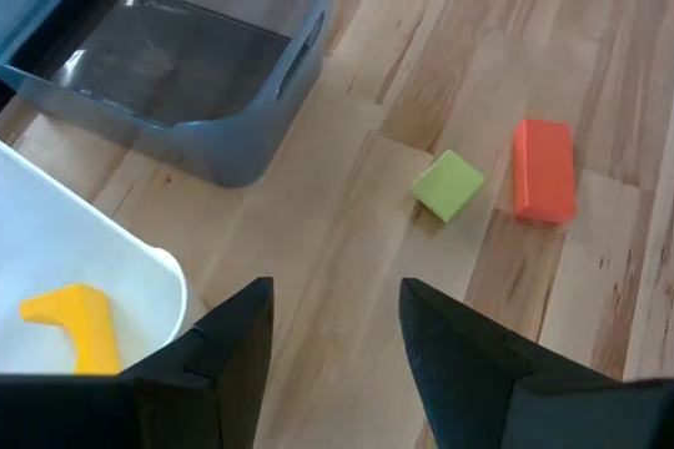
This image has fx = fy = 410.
When shrinking the frame from the right edge only, which survives the crop longest, the green block seen at (448, 185) or the yellow block seen at (74, 307)?

The yellow block.

If the green block seen at (448, 185) were nudged slightly to the right from the camera's view, would the green block seen at (448, 185) and the yellow block seen at (74, 307) end up further apart or closer together?

Further apart.

